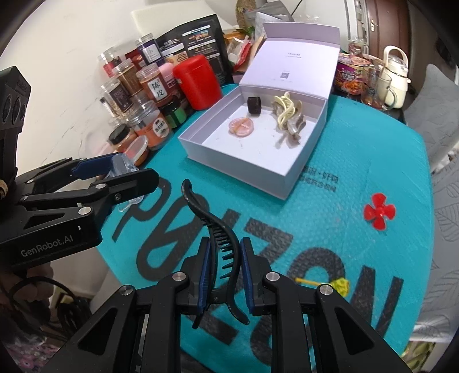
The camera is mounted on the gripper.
<question>To make 'the black plastic toothed hair clip is ___ the camera than the round pink disc' true, which would you put in the blank, farther from or closer to?
A) farther from
B) closer to</question>
<answer>B</answer>
<question>In a camera coordinate system whose z axis points into the scene, would the black plastic toothed hair clip sit at a higher z than the round pink disc?
A) yes
B) no</question>
<answer>B</answer>
<question>If your eyes travel up the frame, which of the black plastic toothed hair clip or the round pink disc is the final one they meet?
A) the black plastic toothed hair clip
B) the round pink disc</question>
<answer>B</answer>
